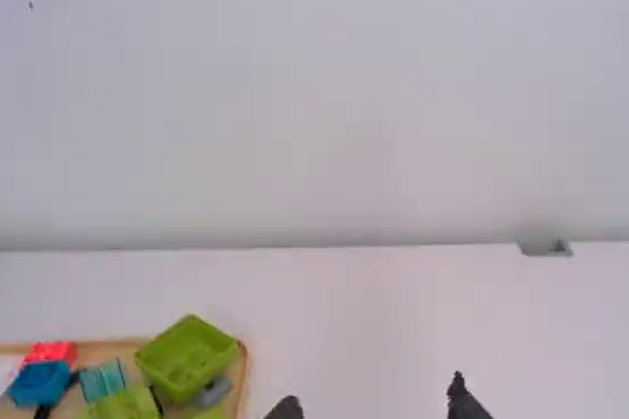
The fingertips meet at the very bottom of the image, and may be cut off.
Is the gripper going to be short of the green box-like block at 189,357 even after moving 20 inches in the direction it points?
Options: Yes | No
No

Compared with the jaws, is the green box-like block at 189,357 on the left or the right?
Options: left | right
left

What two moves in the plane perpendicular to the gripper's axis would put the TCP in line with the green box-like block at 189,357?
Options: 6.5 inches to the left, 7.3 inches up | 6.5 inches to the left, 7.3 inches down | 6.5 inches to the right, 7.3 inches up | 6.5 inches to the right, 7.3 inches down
6.5 inches to the left, 7.3 inches down

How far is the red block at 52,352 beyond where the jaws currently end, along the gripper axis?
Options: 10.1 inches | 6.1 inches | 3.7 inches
10.1 inches

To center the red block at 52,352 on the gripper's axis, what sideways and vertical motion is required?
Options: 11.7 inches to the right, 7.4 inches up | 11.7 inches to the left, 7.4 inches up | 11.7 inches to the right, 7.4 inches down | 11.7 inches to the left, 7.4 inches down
11.7 inches to the left, 7.4 inches down

